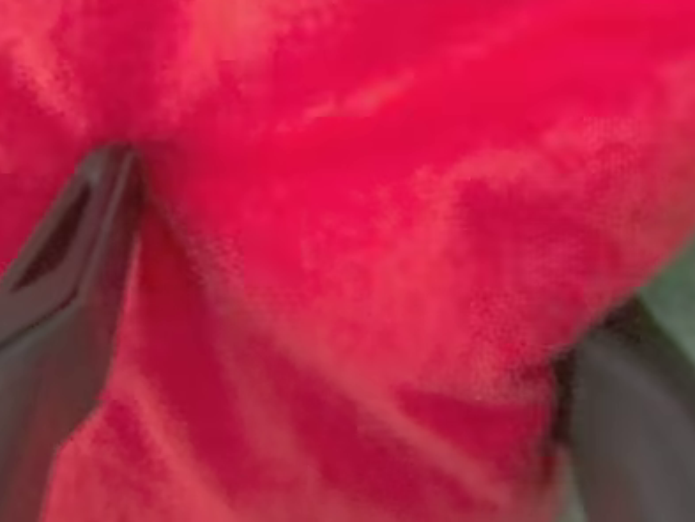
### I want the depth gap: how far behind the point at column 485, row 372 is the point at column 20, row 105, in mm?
25

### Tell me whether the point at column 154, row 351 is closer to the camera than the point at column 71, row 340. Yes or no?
No.

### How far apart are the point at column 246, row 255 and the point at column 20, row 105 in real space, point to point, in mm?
40

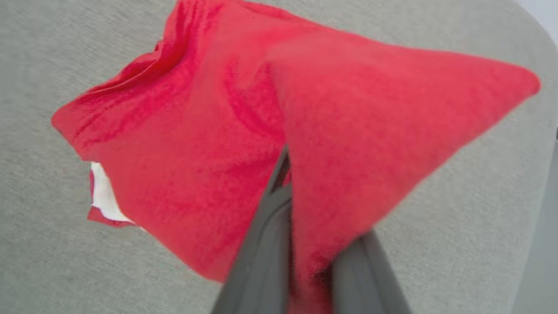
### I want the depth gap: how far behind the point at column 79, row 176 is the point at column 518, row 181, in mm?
49

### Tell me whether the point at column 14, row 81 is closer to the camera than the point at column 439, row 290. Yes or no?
Yes.

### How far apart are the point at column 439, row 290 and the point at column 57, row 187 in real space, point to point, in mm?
316

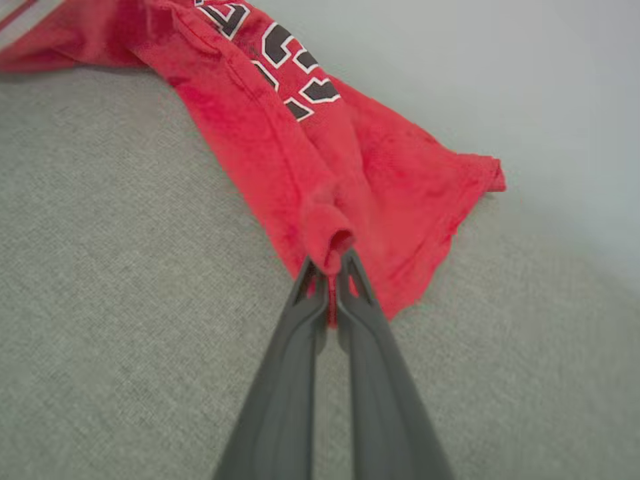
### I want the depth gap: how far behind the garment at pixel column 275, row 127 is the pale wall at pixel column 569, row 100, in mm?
116

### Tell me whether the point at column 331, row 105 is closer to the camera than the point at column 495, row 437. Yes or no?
No.

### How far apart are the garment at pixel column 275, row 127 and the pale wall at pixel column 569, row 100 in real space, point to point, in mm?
312

